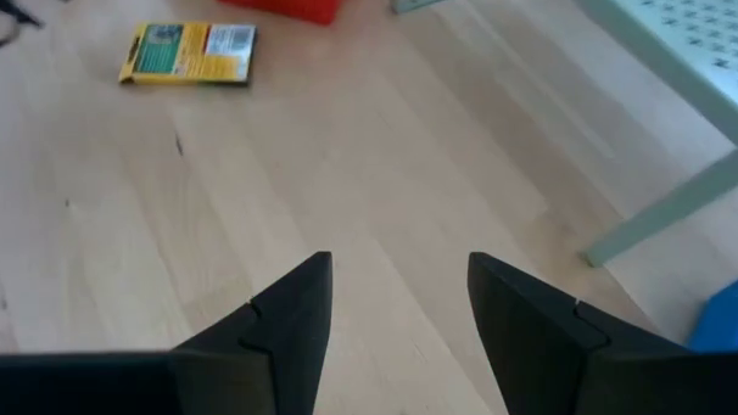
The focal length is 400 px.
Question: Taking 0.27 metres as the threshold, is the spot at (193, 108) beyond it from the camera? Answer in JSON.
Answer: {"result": true}

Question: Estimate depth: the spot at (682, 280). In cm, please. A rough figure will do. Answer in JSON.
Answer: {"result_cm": 31}

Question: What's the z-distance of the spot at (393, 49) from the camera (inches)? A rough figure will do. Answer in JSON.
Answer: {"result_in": 15}

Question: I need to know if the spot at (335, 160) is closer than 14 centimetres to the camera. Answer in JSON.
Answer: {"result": false}

